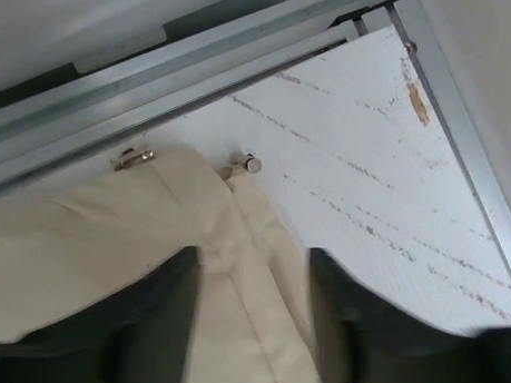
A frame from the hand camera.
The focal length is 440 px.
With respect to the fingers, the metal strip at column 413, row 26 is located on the right.
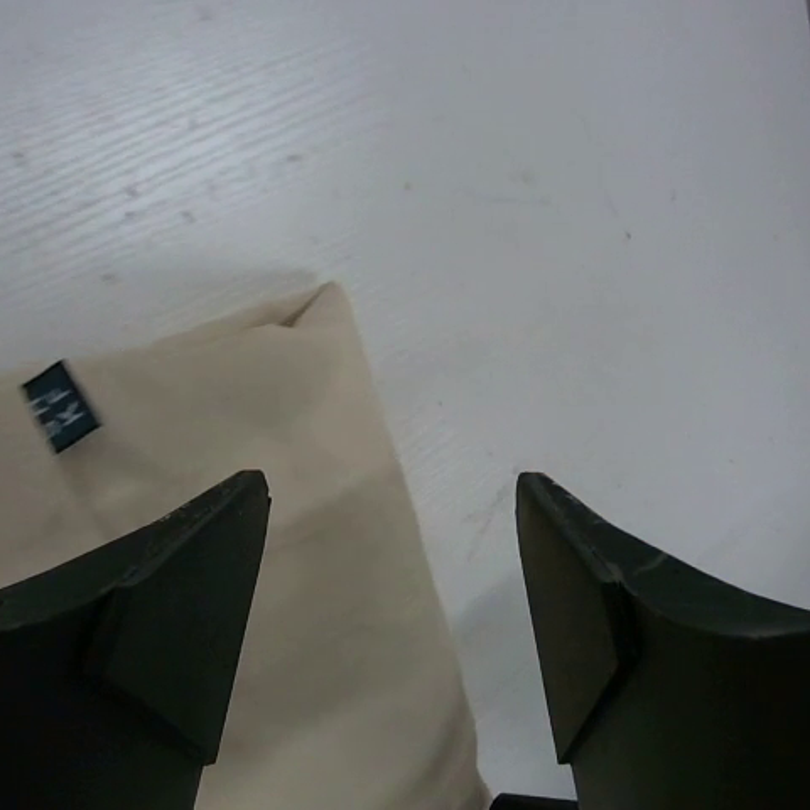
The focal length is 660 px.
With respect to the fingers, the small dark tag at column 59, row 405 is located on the left.
